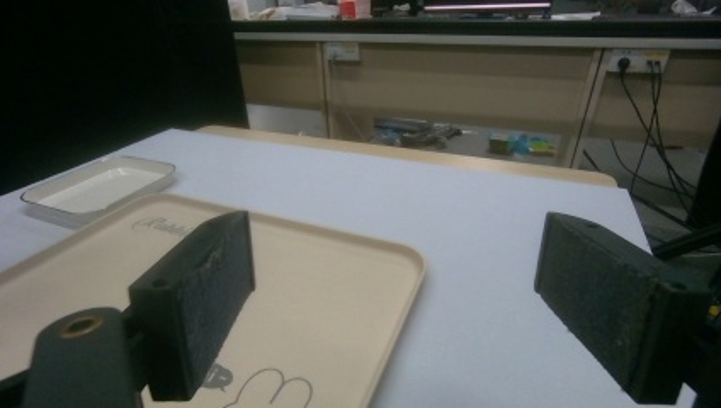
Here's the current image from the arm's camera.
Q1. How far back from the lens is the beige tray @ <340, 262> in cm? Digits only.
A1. 35.7

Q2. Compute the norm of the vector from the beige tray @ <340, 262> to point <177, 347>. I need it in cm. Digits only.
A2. 29.4

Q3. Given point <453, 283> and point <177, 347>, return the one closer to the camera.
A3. point <177, 347>

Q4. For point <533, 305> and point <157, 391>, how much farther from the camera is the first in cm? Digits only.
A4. 23.7

